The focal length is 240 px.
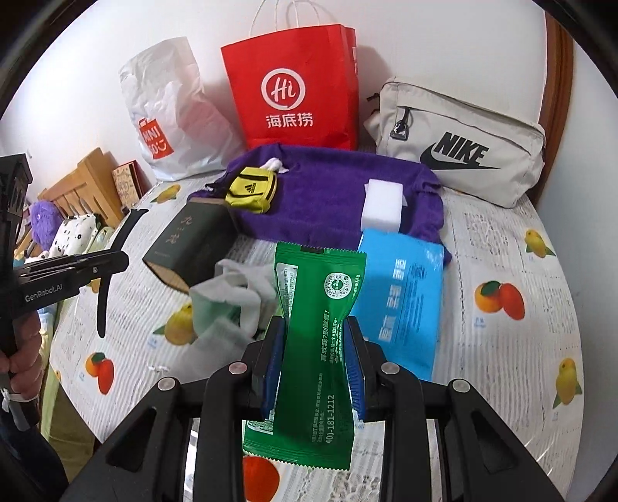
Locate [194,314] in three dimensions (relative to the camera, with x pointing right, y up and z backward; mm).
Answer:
(-132, -57, -235)

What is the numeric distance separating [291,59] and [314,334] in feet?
1.364

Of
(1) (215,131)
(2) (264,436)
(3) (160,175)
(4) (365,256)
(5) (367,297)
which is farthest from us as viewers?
(3) (160,175)

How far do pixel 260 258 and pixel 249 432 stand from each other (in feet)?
0.765

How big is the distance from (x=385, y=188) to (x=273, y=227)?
16.2cm

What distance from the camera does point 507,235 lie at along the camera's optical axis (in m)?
0.286

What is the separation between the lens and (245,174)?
372 millimetres

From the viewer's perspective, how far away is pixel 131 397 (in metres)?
0.188

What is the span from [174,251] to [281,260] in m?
0.179

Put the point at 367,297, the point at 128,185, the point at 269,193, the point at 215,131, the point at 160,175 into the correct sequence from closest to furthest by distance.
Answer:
the point at 367,297, the point at 269,193, the point at 215,131, the point at 160,175, the point at 128,185

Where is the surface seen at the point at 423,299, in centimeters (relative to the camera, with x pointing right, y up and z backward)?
(9.0, -3.1, -18.1)

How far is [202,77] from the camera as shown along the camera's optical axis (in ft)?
1.350

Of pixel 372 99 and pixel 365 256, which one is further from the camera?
pixel 372 99

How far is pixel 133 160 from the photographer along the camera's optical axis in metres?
0.644

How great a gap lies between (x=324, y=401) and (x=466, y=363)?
0.596 ft

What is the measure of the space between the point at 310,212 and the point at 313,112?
0.195 meters

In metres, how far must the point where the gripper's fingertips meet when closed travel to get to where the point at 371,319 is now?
0.064

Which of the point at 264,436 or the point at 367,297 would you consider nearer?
the point at 264,436

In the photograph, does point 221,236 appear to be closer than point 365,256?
No

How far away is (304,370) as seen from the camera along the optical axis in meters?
0.104

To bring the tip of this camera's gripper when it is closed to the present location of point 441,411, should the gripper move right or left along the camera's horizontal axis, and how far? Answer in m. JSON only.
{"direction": "right", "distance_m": 0.042}

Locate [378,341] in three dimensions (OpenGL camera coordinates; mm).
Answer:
(47, -58, -164)

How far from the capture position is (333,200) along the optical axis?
0.357m

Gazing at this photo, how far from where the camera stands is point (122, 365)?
8.46 inches

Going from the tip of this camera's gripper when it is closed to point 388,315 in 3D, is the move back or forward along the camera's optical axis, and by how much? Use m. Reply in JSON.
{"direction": "forward", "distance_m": 0.047}

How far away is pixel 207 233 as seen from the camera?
266 millimetres

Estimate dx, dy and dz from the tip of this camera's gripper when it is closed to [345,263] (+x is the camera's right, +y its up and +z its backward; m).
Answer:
(0.017, 0.036, -0.008)
